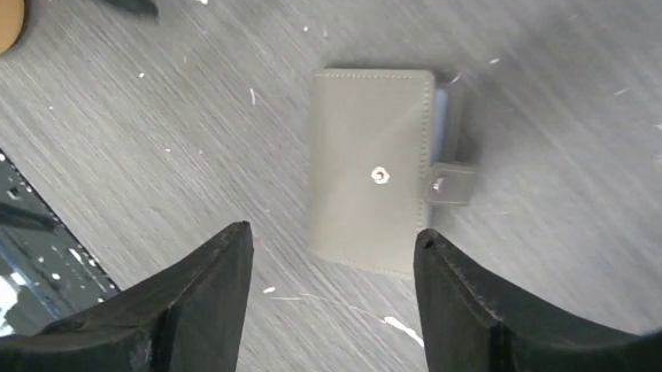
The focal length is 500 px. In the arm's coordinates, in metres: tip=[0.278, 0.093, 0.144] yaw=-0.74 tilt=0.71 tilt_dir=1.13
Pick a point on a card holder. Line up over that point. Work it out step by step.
Card holder: pixel (378, 177)
Spot straight below the gripper: (386, 172)
Offset right in the picture ≈ -0.004 m
Offset up in the picture ≈ -0.004 m
Picture right, in the arm's axes = (cos(yaw), sin(yaw)) = (cos(-0.74), sin(-0.74)) = (0.738, -0.674)
Picture up, in the arm's axes = (-sin(yaw), cos(yaw)) = (0.674, 0.738)
Move = offset right · picture right + offset up · picture up = -0.004 · (0.738, -0.674) + (-0.004) · (0.674, 0.738) = (-0.006, 0.000) m
Target = tip + move = (0.278, 0.093) + (-0.006, 0.000) = (0.272, 0.093) m
Distance to move = √((-0.006)² + 0.000²) = 0.006 m
Lined up before moving (within 0.02 m)? 0.006 < 0.02, so yes
